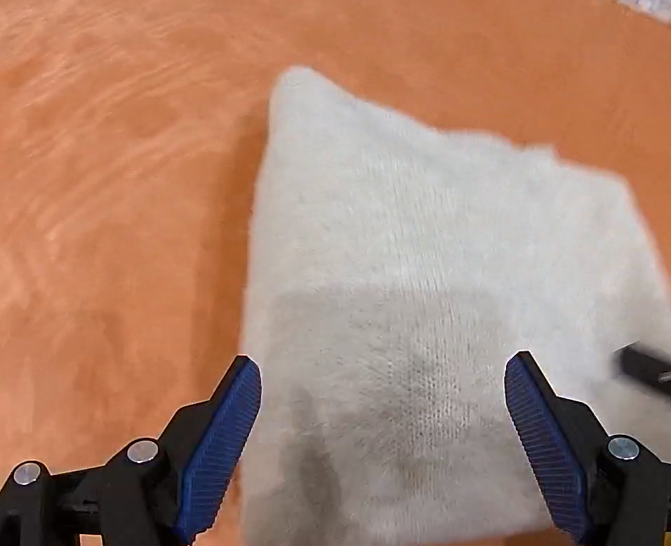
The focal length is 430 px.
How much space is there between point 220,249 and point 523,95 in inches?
13.43

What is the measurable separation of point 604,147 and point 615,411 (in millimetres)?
312

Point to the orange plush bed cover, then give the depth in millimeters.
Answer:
(52,174), 263 millimeters

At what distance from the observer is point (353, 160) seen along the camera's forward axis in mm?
222

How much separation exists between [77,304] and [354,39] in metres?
0.352

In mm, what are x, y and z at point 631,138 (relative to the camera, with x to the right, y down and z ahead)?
(335, -153, 395)

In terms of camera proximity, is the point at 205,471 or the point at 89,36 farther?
the point at 89,36

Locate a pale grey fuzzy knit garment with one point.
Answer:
(439,287)

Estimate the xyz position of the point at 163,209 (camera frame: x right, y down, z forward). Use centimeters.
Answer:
(-11.1, -3.9, 26.2)

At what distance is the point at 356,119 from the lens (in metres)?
0.246

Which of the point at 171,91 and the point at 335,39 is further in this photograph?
the point at 335,39

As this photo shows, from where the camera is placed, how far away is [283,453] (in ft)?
0.504

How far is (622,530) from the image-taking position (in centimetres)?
4.9

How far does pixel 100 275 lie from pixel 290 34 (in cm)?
30.0

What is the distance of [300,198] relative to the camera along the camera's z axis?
0.674ft

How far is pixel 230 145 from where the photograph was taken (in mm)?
298

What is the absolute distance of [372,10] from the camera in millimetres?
440

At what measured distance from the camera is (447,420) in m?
0.159
